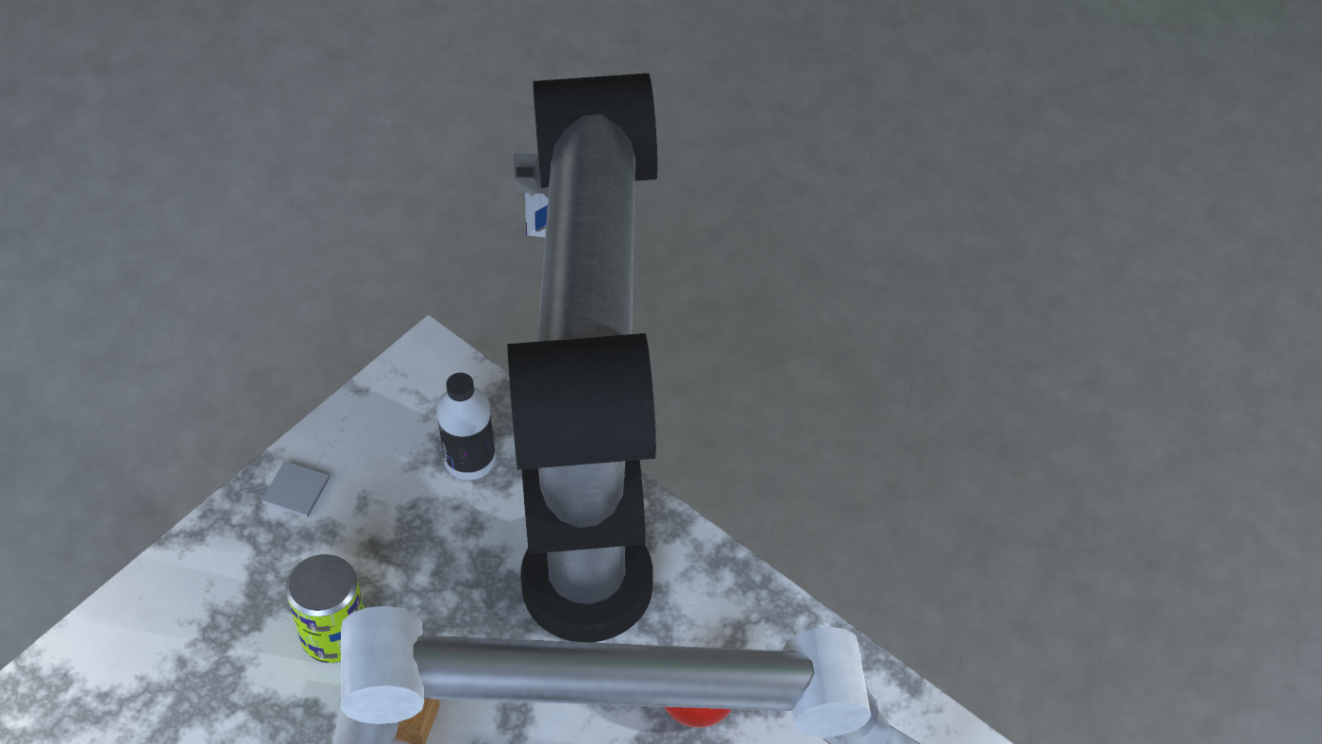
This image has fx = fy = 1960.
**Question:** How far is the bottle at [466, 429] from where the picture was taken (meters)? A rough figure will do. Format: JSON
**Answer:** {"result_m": 2.2}

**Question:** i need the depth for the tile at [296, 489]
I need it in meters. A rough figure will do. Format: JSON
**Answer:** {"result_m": 2.2}

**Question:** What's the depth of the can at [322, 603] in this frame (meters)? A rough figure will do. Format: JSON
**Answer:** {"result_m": 2.0}

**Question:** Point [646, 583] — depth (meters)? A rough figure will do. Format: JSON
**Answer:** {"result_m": 2.1}

